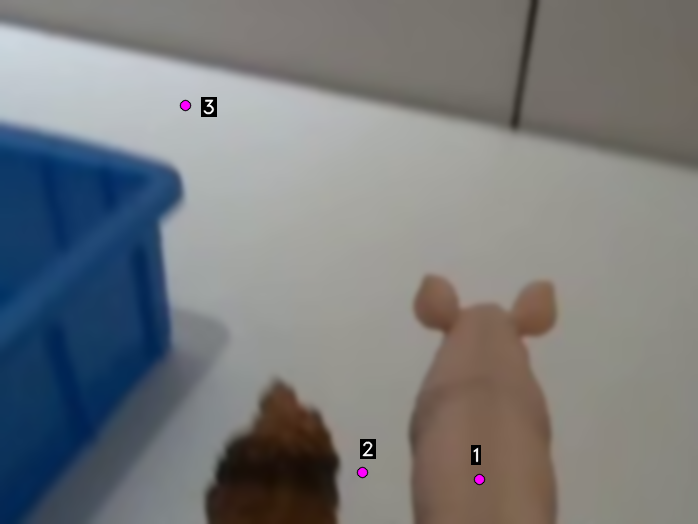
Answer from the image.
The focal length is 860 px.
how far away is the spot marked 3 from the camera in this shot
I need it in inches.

20.3 in

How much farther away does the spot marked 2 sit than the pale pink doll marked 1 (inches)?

5.3 in

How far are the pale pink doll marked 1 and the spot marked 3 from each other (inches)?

15.7 in

